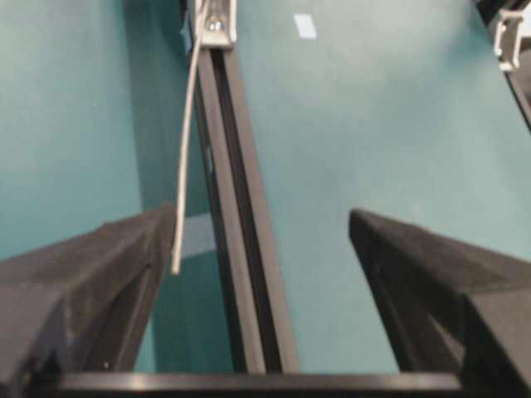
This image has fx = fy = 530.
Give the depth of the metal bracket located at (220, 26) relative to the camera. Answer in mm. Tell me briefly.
247 mm from the camera.
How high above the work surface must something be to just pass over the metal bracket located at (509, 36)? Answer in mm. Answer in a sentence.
It reaches 20 mm.
